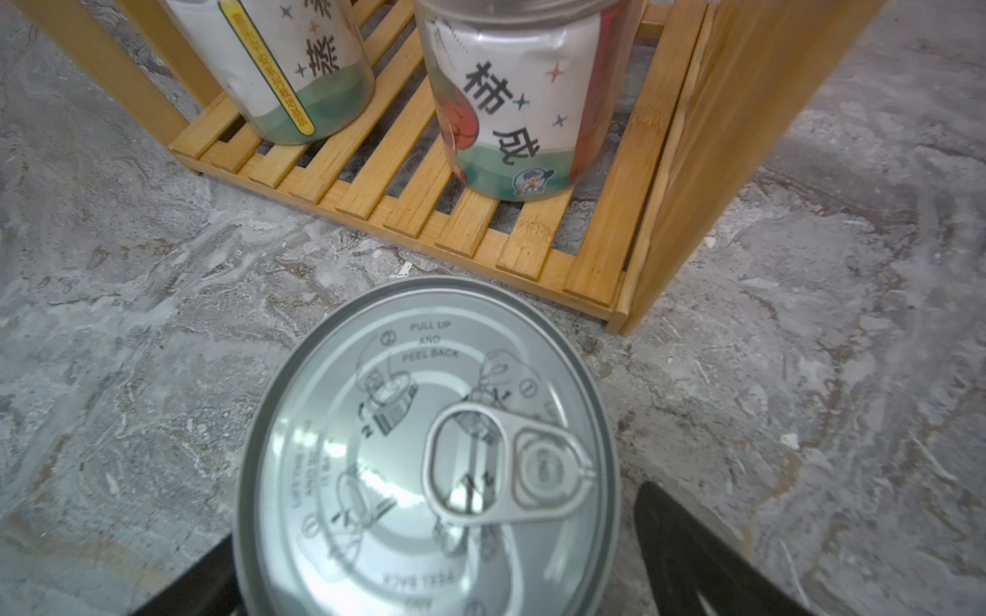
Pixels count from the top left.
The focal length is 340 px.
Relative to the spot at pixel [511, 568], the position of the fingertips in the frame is higher.
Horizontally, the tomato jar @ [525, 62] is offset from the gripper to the right.
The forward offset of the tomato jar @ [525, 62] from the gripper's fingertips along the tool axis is 71 mm.
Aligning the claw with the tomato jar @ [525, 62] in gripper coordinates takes 16 mm to the right and 103 mm up.
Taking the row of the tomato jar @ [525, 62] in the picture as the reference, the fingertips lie below it.
